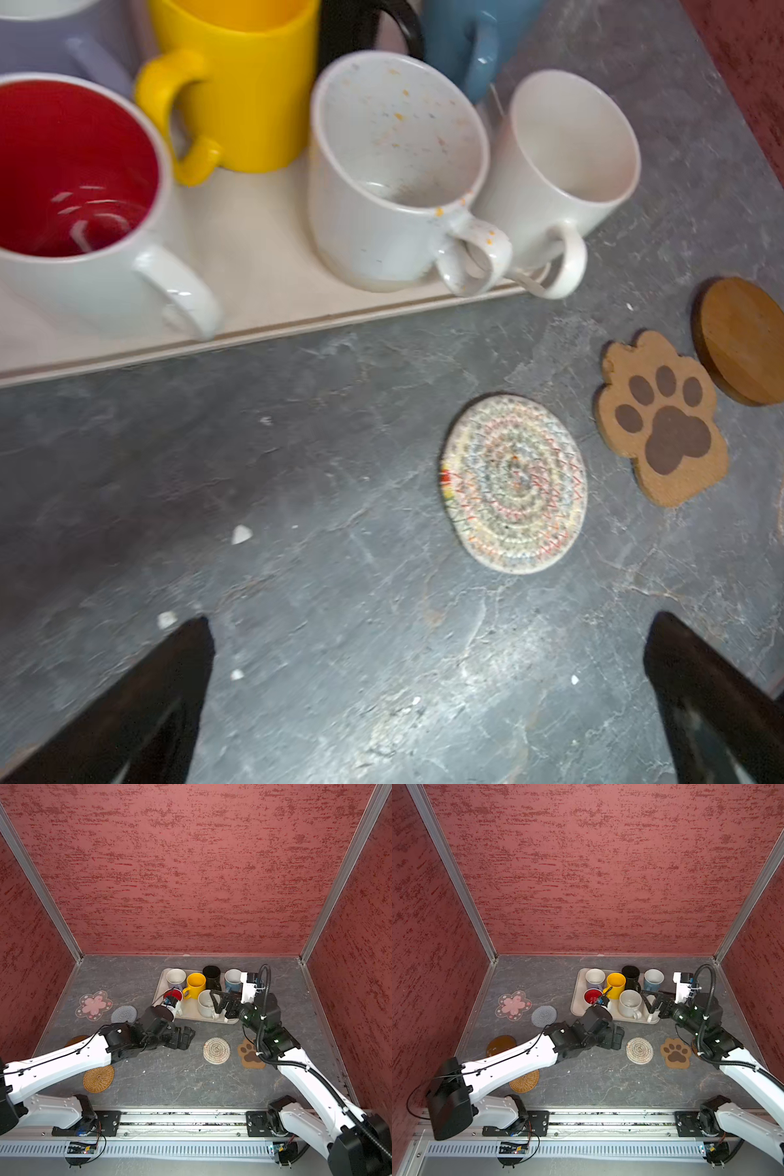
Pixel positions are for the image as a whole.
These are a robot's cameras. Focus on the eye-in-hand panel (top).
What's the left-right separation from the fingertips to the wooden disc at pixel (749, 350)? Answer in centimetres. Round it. 28 cm to the right or so.
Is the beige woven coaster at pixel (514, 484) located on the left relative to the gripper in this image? No
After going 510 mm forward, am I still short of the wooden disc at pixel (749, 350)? No
